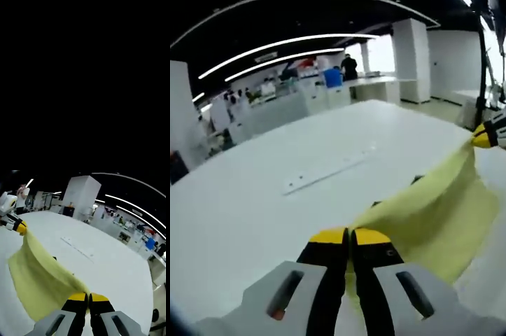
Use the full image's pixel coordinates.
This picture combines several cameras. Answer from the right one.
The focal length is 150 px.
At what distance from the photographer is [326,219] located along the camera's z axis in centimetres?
27.8

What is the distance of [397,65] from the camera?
10.398 ft

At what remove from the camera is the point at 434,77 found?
3.15 meters

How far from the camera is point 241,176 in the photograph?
1.512 feet

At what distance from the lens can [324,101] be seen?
6.767ft

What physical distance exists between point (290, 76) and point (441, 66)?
5.30m

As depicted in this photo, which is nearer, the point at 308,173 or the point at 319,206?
the point at 319,206

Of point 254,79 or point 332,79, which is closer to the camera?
point 332,79

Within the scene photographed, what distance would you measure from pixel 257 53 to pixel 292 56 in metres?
1.61

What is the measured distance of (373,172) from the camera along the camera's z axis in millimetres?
361

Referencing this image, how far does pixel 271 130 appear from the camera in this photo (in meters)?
0.81

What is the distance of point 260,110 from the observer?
0.90 m

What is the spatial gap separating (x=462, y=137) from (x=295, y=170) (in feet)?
2.02

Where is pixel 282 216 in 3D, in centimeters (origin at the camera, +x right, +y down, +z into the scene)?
(-12.4, 10.7, 30.0)

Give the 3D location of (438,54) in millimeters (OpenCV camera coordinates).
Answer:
(2829, -3301, 2559)

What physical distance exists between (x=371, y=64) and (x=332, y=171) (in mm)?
5812

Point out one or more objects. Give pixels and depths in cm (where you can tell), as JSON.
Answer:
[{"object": "white table", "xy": [258, 203], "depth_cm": 34.3}, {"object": "pale yellow garment", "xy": [440, 210]}, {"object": "long white strip", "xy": [328, 171], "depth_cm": 39.4}, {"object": "blue bin", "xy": [332, 77], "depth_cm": 211.9}]

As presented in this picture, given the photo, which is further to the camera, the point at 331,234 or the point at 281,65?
the point at 281,65
